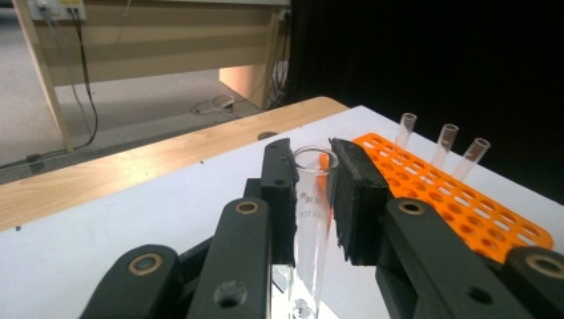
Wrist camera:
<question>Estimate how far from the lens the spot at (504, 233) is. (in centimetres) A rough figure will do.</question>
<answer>roughly 30 cm</answer>
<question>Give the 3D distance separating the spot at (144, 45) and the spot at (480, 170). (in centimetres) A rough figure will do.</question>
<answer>roughly 144 cm</answer>
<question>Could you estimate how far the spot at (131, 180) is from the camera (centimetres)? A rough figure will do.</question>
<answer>roughly 38 cm</answer>
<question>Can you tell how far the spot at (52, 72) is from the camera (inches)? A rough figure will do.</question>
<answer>roughly 47 in</answer>
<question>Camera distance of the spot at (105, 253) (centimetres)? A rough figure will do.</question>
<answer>roughly 27 cm</answer>
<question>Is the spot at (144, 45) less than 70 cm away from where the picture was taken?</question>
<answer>nope</answer>
